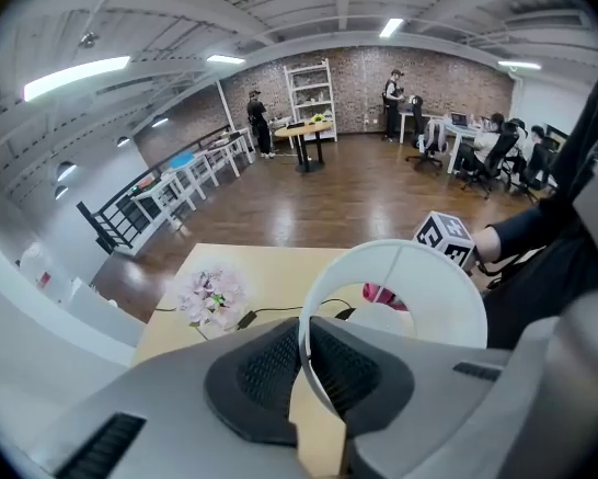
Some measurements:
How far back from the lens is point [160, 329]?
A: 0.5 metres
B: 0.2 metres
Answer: A
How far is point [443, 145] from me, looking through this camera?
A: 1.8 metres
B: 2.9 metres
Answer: A
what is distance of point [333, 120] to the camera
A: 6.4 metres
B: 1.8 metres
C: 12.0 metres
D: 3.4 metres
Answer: D
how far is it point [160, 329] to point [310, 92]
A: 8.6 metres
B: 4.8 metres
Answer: B
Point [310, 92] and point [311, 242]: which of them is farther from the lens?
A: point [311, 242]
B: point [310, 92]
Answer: B
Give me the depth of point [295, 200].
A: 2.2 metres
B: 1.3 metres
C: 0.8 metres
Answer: A
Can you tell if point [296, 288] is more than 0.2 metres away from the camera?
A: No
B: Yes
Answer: B
